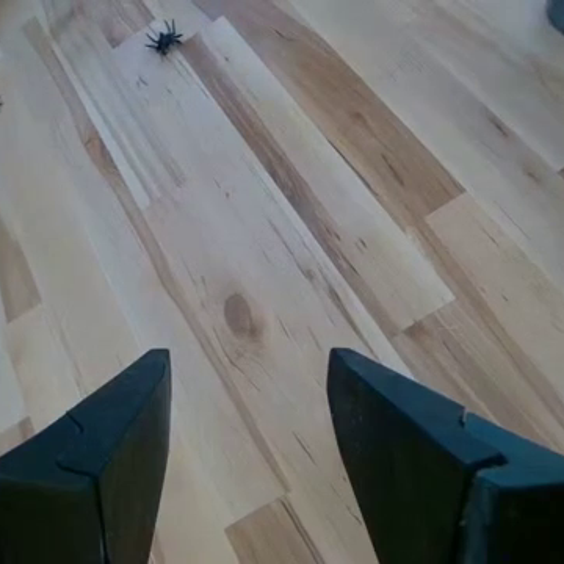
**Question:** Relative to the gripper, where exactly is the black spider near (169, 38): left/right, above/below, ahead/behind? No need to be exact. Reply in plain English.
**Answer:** 43 mm to the left, 96 mm up and 358 mm forward to reach the black spider near (169, 38).

